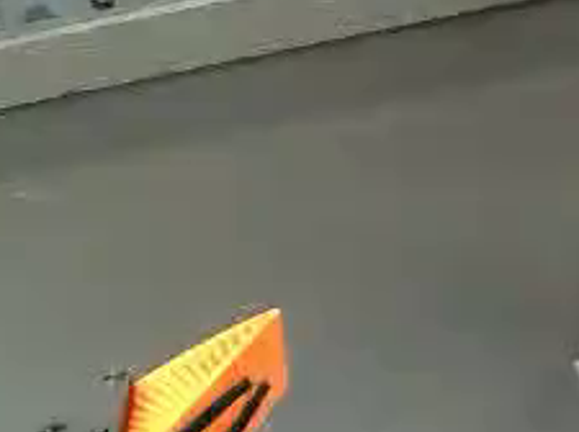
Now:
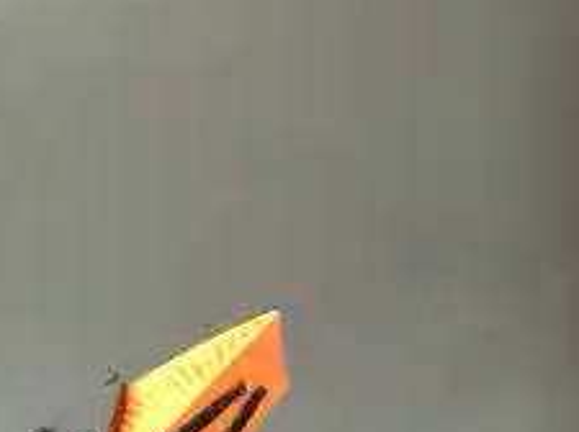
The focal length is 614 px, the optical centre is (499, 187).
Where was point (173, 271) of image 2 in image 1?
hidden
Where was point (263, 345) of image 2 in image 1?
moved
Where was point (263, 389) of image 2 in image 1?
moved
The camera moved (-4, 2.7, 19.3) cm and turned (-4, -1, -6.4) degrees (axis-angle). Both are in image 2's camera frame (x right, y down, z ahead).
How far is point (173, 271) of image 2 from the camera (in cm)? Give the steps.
Match in image 1: hidden, so can't triangulate
Depth by eye ≈ 28.0 cm
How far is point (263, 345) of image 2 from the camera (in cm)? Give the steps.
Match in image 1: it moved, so can't triangulate
Depth by eye ≈ 17.3 cm
